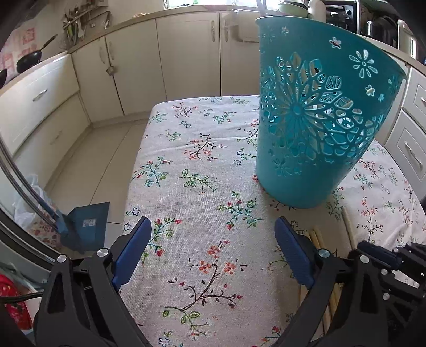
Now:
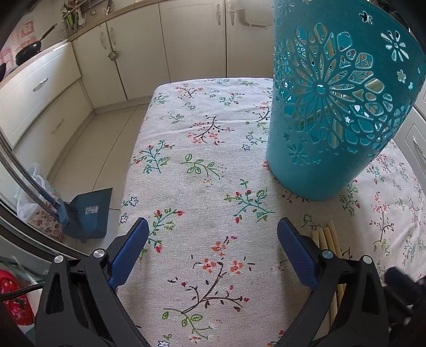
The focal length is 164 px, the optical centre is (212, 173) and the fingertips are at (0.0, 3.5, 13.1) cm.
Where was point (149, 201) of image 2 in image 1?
[150, 211]
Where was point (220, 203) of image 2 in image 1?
[213, 212]
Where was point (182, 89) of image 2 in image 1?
[178, 108]
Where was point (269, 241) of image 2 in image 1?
[259, 245]
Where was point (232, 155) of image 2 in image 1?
[225, 170]
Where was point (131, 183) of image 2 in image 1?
[133, 195]
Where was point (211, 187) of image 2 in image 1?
[205, 198]
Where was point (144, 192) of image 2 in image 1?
[146, 203]
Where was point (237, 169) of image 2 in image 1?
[228, 182]
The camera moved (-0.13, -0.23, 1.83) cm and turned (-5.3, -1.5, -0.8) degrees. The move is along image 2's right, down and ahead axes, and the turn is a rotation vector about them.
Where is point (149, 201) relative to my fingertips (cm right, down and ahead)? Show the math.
In image 1: (150, 211)
Lens distortion: small
Without the rotation = (150, 211) rotated by (5.3, 1.5, 0.8) degrees = (155, 194)
Disparity in y = 194 − 201 = -7 px, too small to triangulate
Depth by eye ≈ 13.7 cm
Right of the camera ≈ -5.6 cm
Down from the camera ≈ 2.5 cm
Offset = (right, down, depth) − fingertips = (-5.6, 2.5, 13.7) − (0.0, 3.5, 13.1) = (-5.6, -1.0, 0.6) cm
Between the fingers? no
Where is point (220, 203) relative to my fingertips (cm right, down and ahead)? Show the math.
In image 1: (213, 212)
Lens distortion: small
Without the rotation = (213, 212) rotated by (5.3, 1.5, 0.8) degrees = (217, 196)
Disparity in y = 196 − 203 = -7 px, too small to triangulate
Depth by eye ≈ 13.7 cm
Right of the camera = (x − centre x) × depth ÷ focal length = (220 − 212) × 13.7 ÷ 164 = 0.7 cm
Down from the camera = (y − centre y) × depth ÷ focal length = (203 − 173) × 13.7 ÷ 164 = 2.5 cm
Offset = (right, down, depth) − fingertips = (0.7, 2.5, 13.7) − (0.0, 3.5, 13.1) = (0.7, -1.0, 0.6) cm
Between the fingers? maybe
